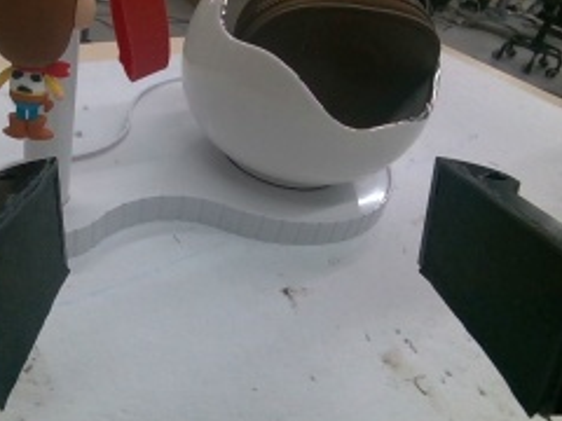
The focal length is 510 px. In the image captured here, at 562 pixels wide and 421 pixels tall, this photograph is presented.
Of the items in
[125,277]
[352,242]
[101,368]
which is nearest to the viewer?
[101,368]

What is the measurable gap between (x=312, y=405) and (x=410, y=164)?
22.9cm

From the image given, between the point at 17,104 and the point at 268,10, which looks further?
the point at 268,10

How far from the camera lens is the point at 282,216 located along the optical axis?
0.263 m

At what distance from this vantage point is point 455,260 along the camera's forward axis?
10.0 centimetres

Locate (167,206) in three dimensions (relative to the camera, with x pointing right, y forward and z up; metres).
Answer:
(-0.057, 0.249, 0.002)

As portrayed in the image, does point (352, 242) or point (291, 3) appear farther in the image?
point (352, 242)

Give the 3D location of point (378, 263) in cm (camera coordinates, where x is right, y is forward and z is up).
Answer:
(4.9, 27.9, -2.7)

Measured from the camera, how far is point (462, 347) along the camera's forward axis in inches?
9.81

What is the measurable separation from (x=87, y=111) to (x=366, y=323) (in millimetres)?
210

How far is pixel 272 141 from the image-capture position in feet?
0.797

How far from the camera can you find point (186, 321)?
208 millimetres

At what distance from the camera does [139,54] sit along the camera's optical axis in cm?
18.9

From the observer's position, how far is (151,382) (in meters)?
0.181

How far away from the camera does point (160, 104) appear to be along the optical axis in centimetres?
32.3

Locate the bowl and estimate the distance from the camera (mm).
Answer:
(289, 104), 227 mm

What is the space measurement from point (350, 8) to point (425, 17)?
45 mm

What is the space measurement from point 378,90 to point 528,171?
22.9cm
